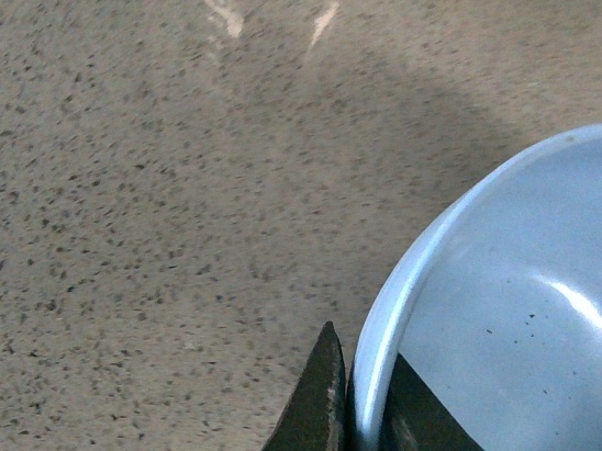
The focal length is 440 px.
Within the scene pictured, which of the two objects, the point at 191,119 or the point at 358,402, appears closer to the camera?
the point at 358,402

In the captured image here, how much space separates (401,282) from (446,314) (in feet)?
0.189

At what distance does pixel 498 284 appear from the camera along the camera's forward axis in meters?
0.129

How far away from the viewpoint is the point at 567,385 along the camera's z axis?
0.132 m

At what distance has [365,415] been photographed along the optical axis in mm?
69

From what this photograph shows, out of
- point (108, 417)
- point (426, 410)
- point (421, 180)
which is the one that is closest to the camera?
point (426, 410)

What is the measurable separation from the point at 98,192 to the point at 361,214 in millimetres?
98

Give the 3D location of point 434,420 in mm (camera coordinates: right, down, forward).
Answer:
(21, 31, 68)

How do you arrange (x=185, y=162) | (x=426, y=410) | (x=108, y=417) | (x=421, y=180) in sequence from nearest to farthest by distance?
(x=426, y=410) → (x=108, y=417) → (x=185, y=162) → (x=421, y=180)

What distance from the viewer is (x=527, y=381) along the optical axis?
130 millimetres

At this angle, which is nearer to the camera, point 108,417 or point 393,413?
point 393,413

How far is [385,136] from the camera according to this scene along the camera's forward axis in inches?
7.31

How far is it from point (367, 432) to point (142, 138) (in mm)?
133

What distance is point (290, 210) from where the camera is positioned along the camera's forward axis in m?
0.168

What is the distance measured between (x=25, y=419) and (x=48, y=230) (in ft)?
0.198

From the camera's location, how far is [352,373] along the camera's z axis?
80mm

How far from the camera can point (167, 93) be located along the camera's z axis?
16.9cm

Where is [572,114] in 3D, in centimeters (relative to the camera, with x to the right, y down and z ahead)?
(13.2, -5.4, 21.2)

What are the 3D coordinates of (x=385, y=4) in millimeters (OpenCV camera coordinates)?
(38, -100, 203)

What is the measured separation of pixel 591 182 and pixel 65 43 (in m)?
0.179

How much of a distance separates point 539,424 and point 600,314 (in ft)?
0.128

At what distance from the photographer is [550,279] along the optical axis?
13.2cm

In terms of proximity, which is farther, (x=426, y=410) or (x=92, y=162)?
(x=92, y=162)
